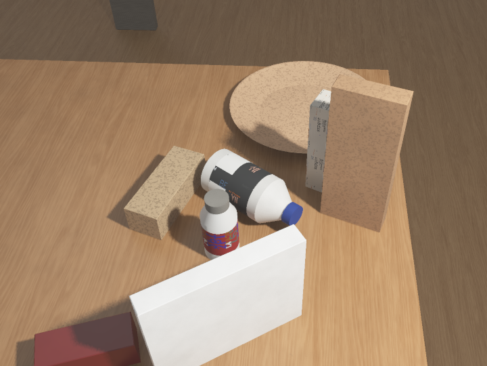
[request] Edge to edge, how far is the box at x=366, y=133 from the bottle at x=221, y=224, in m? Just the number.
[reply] 0.124
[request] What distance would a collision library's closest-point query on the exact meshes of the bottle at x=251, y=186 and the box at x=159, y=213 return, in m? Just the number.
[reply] 0.017
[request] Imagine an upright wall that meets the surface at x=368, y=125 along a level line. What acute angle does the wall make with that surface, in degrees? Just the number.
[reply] 0
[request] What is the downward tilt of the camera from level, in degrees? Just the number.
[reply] 45
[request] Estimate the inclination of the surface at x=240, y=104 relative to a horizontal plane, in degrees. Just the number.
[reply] 21
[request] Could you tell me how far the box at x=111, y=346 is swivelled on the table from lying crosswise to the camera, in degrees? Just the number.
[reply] 14
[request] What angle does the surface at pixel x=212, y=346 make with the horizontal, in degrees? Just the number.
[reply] 90
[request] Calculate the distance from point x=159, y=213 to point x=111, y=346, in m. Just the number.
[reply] 0.189
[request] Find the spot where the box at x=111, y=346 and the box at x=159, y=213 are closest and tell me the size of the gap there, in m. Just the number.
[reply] 0.134
